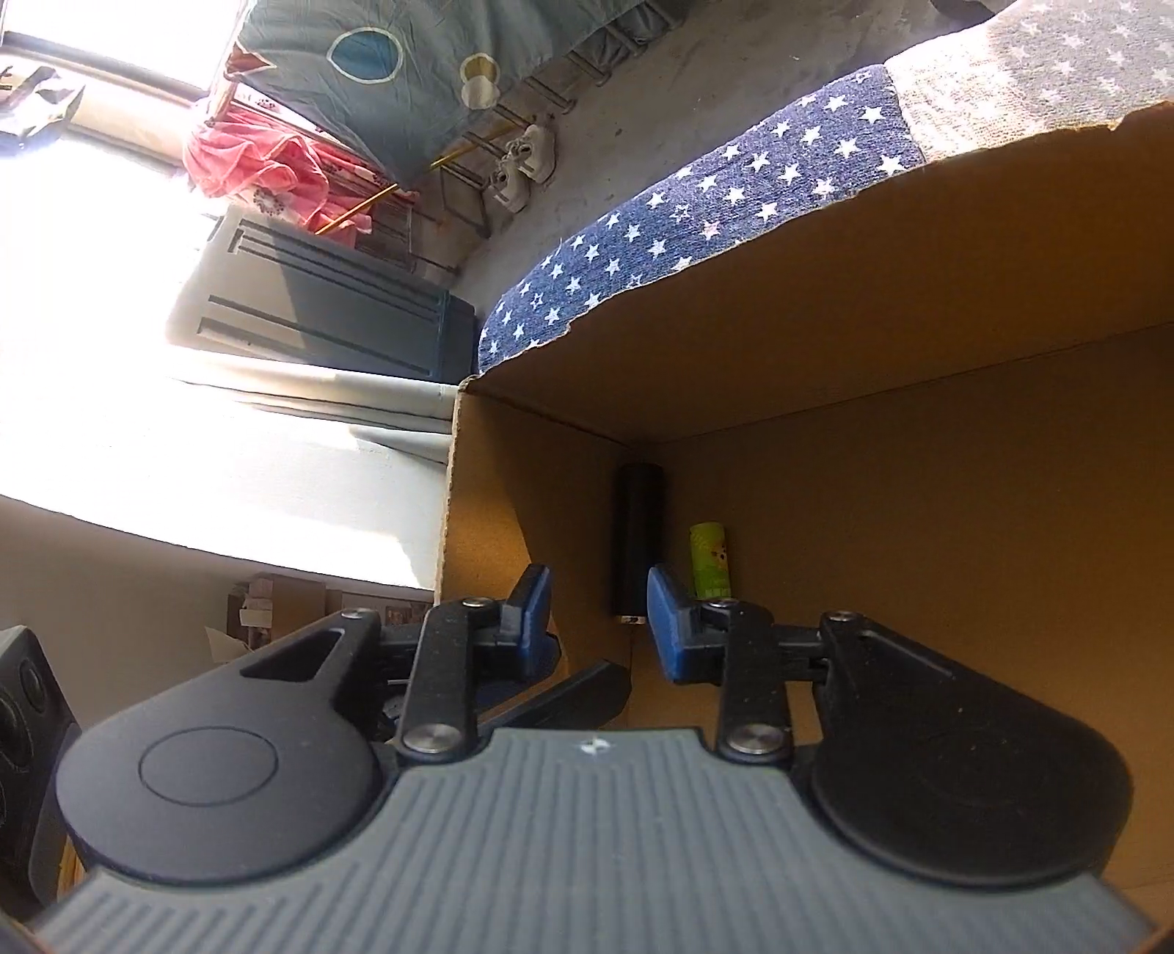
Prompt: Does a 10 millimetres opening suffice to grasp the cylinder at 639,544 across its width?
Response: no

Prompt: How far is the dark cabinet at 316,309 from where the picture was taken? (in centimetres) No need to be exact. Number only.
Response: 120

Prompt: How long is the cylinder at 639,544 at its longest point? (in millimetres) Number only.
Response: 83

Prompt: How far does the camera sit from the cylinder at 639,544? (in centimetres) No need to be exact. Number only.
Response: 28

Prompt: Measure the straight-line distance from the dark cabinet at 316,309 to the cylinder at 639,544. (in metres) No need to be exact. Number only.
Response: 1.23

